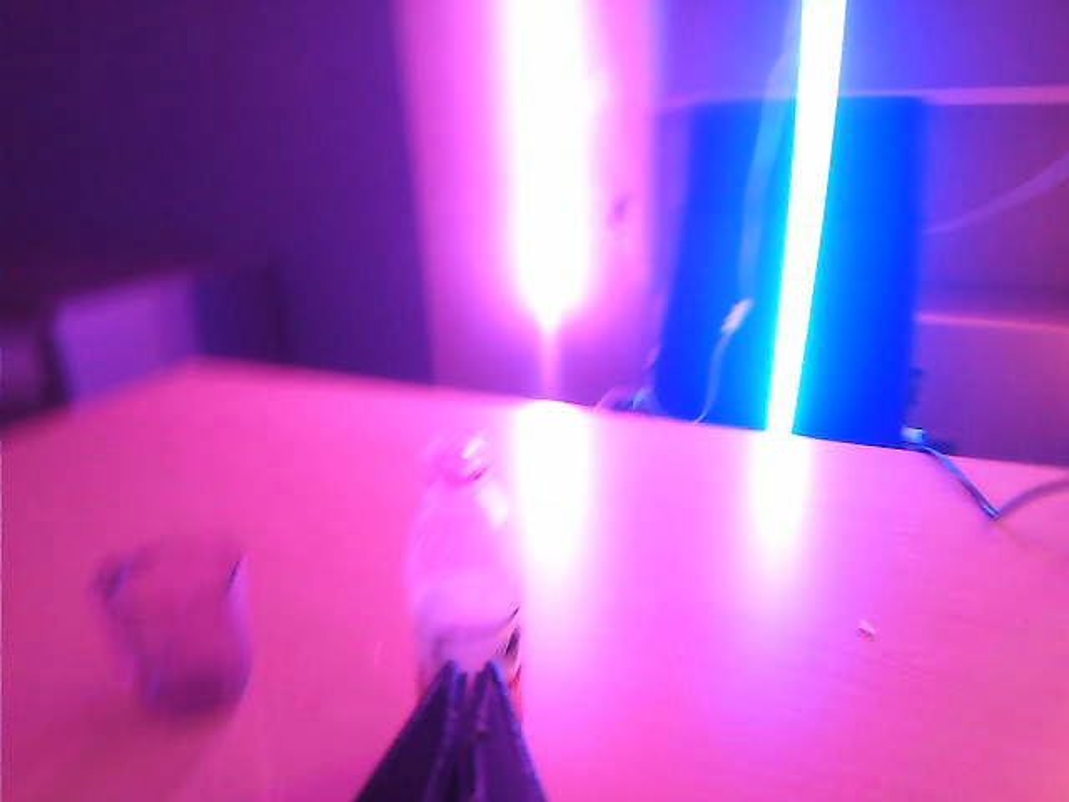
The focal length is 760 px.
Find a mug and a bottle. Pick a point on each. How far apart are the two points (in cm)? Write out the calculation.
Mug: at (176, 619), depth ≈ 47.5 cm
Bottle: at (461, 560), depth ≈ 40.6 cm
Difference across the image ≈ 19.1 cm
Depth difference = 47.5 − 40.6 = 6.9 cm
Distance = √(difference across the image² + depth difference²) = √(19.1² + 6.9²) = 20.3 cm
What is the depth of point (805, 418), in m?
1.398
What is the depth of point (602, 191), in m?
1.644
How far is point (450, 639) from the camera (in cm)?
41.1
